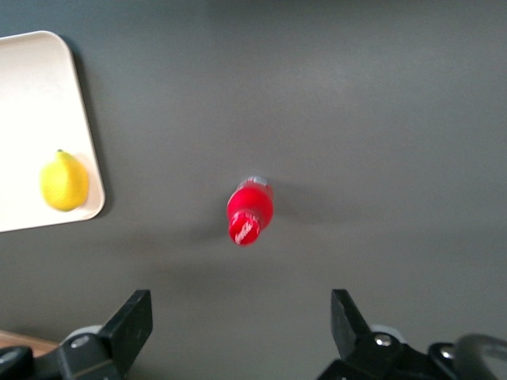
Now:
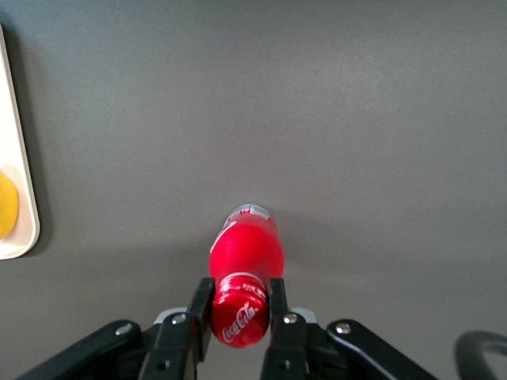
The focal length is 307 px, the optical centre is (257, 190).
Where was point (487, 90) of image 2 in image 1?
[424, 90]
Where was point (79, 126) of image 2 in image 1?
[129, 123]
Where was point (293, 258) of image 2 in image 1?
[286, 214]
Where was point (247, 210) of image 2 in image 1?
[251, 180]
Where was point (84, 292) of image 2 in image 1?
[138, 242]
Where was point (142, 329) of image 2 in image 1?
[181, 267]
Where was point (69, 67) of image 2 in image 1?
[119, 80]
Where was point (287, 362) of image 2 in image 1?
on the gripper
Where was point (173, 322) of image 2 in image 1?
on the gripper
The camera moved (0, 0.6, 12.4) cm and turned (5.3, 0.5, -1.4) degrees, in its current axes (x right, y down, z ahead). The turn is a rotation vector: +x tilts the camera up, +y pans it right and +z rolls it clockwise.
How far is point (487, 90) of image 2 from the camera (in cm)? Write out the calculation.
Same point in image 1: (424, 90)
Lens distortion: small
Without the rotation = (424, 90) rotated by (-5.3, -0.5, 1.4) degrees = (418, 125)
Parallax in x = 418 - 487 = -69 px
Pixels from centre = 418 - 257 = 161 px
Depth = (focal length * move right - pixels from centre * move ahead) / parallax = (307 * 0 - 161 * 12.4) / (-69) = (0 - 1996.4) / (-69) = -1996.4 / (-69) = 28.9 cm
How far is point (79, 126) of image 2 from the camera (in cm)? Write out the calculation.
Same point in image 1: (129, 123)
Lens distortion: small
Without the rotation = (129, 123) rotated by (-5.3, -0.5, 1.4) degrees = (129, 149)
Parallax in x = 129 - 79 = 50 px
Pixels from centre = 129 - 257 = -128 px
Depth = (focal length * move right - pixels from centre * move ahead) / parallax = (307 * 0 - (-128) * 12.4) / 50 = (0 - (-1587.2)) / 50 = 1587.2 / 50 = 31.7 cm
